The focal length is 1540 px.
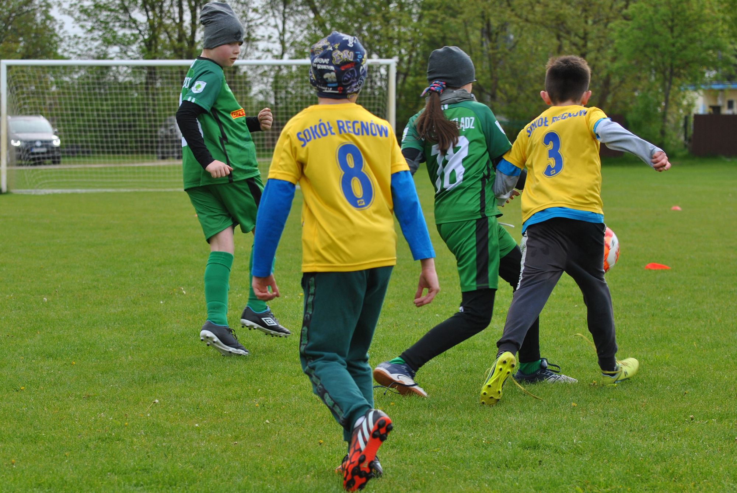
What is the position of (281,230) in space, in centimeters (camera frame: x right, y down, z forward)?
(-34, -6, 598)

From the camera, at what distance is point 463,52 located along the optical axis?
850 cm

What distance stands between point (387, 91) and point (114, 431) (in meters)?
30.0

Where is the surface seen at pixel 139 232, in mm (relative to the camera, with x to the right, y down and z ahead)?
(-3305, -207, 22172)

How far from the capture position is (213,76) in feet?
32.7

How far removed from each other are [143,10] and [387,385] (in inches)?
2743

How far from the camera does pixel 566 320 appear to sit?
11922 millimetres

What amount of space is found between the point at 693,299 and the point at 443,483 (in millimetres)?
7807

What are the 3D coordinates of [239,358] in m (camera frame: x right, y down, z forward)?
(-0.82, 0.72, 9.80)

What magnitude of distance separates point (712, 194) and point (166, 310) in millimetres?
24004

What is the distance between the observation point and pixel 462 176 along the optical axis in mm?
8367

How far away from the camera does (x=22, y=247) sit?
18750 millimetres

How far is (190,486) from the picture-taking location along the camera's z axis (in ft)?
19.5

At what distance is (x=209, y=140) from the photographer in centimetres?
1018

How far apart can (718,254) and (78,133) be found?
77.7ft

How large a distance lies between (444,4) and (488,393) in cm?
6265

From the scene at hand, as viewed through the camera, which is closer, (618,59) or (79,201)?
(79,201)

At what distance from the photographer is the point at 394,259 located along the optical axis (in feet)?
20.1

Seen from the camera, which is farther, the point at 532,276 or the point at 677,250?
the point at 677,250

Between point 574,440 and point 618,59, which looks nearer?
point 574,440

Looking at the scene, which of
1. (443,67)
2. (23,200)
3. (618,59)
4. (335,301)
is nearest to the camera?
(335,301)

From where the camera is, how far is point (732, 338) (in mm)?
10680

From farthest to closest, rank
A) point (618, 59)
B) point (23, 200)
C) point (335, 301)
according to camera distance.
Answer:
point (618, 59), point (23, 200), point (335, 301)
